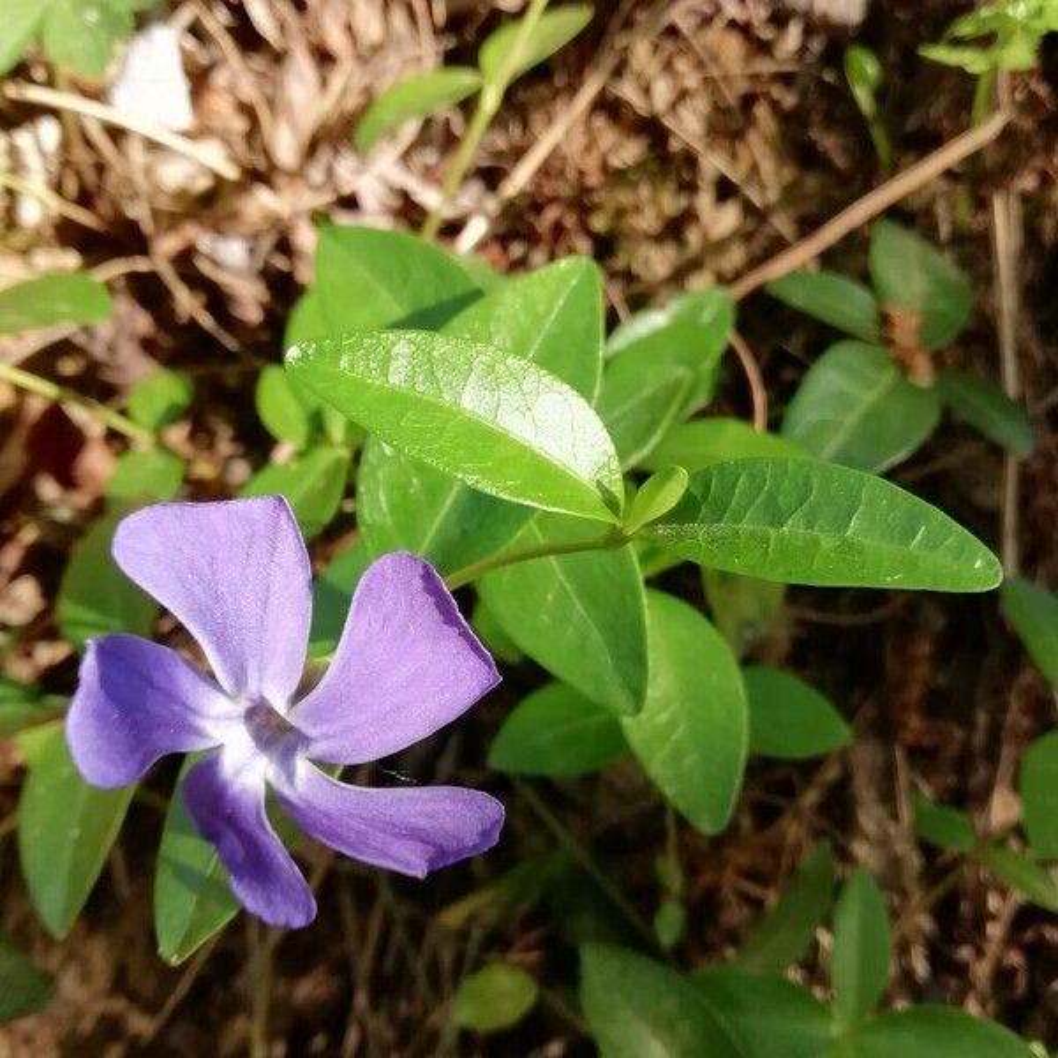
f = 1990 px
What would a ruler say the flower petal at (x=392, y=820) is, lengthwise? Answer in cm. Approximately 1.4 cm
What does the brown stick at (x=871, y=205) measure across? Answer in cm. Approximately 0.2 cm
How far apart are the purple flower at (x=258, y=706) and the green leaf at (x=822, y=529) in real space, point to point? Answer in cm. Approximately 4.1 cm
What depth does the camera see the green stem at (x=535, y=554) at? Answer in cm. Approximately 14.0 cm
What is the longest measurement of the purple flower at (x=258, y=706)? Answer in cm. Approximately 3.1 cm
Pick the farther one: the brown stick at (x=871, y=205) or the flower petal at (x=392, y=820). The brown stick
